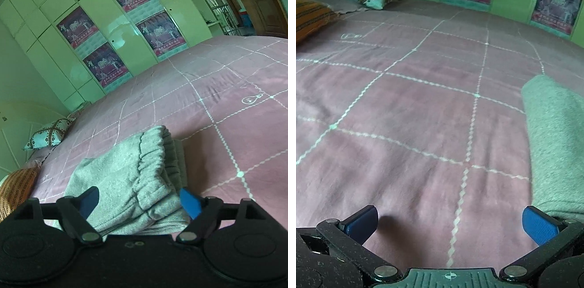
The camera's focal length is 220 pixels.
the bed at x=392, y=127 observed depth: 23.2 centimetres.
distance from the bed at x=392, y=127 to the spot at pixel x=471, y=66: 25.0 centimetres.
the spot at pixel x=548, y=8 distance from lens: 144.3 centimetres.
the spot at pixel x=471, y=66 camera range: 41.2 centimetres.
